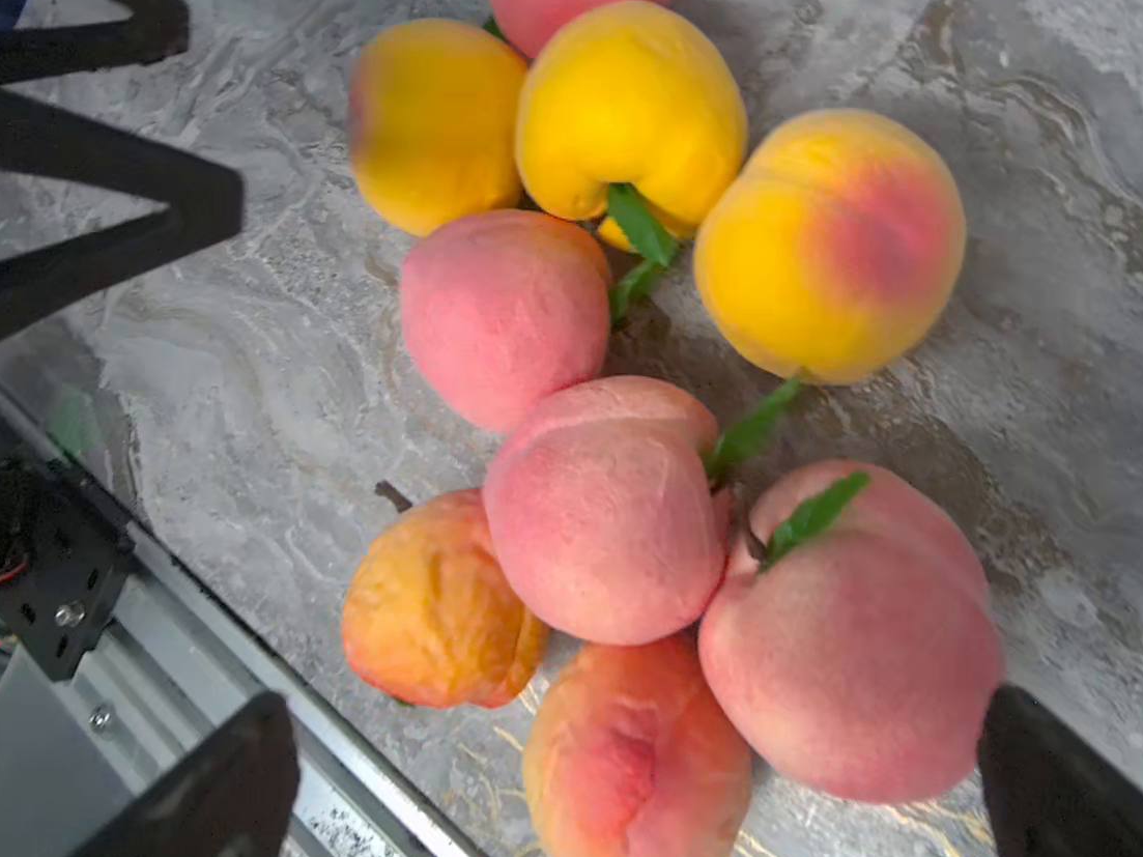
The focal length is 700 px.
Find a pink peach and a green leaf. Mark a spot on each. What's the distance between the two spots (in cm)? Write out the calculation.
Pink peach: pixel (506, 281), depth ≈ 22.5 cm
Green leaf: pixel (817, 514), depth ≈ 18.4 cm
Offset in the image plane ≈ 10.9 cm
Depth offset = 22.5 - 18.4 = 4.1 cm
Total distance = √(offset in the image plane² + depth offset²) = √(10.9² + 4.1²) = 11.6 cm
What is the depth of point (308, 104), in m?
0.38
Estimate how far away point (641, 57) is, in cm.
22.2
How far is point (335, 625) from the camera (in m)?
0.31
